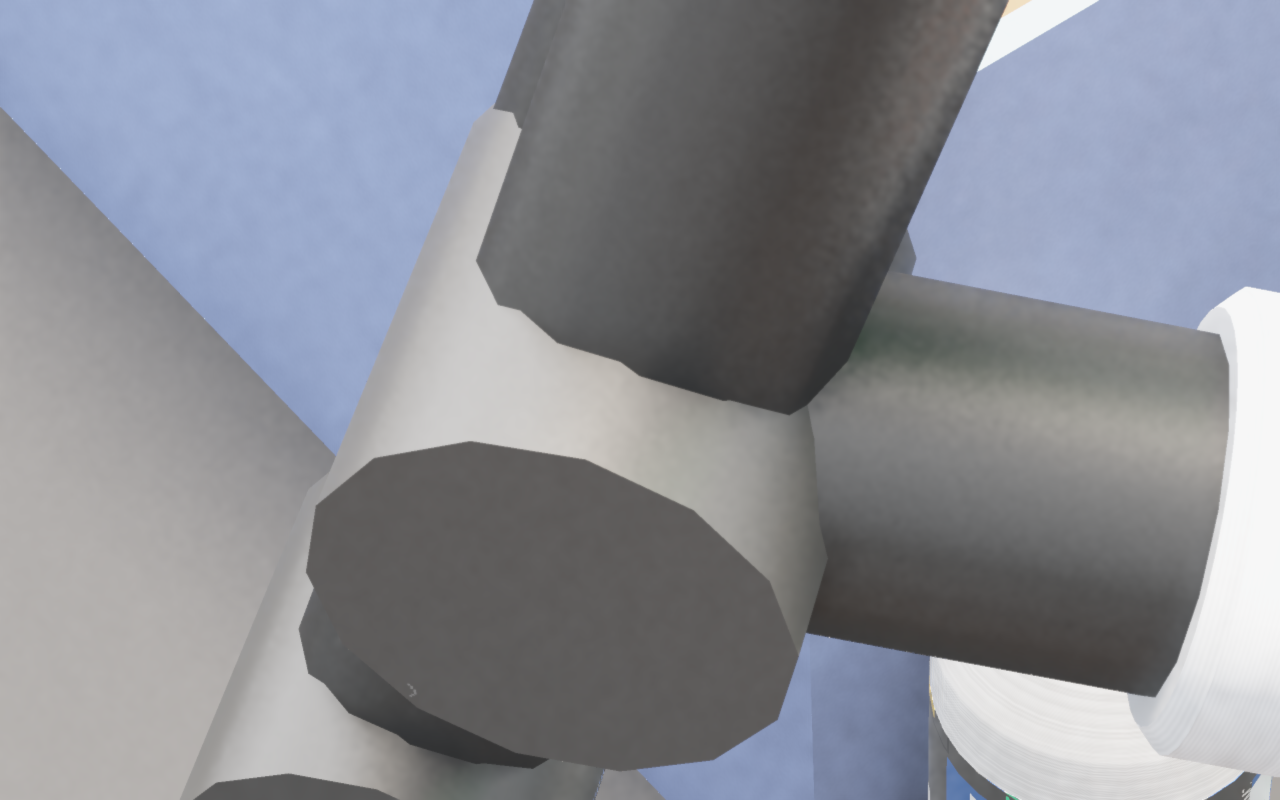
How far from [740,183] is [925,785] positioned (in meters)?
0.348

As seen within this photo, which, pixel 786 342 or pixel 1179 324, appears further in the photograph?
pixel 1179 324

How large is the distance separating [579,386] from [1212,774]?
25.6 cm

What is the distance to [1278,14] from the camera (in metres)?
0.655

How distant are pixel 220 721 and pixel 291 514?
27.0cm

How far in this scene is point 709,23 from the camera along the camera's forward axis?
40.2 cm

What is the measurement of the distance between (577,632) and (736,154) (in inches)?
2.66

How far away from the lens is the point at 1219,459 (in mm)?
448

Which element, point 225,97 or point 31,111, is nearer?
point 225,97

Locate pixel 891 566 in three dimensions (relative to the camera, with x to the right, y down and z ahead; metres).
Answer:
(0.030, 0.020, 0.449)

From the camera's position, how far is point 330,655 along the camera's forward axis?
0.556m

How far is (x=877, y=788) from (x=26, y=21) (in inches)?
11.41

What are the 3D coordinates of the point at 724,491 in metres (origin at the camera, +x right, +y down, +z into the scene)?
(0.009, 0.010, 0.429)

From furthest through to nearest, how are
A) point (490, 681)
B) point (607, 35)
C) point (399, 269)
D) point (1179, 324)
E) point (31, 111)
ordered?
point (31, 111) > point (399, 269) > point (1179, 324) > point (490, 681) > point (607, 35)

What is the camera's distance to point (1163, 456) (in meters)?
0.447

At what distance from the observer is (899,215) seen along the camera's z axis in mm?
428

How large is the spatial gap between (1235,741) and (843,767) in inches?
10.50

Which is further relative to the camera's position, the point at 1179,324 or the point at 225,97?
the point at 225,97

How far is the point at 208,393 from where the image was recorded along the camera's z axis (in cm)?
86.8

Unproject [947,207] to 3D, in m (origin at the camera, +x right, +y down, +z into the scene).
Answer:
(0.050, -0.032, 0.626)

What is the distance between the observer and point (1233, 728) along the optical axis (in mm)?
452

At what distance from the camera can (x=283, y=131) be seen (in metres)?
0.776

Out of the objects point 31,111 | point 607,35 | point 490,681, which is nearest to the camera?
point 607,35
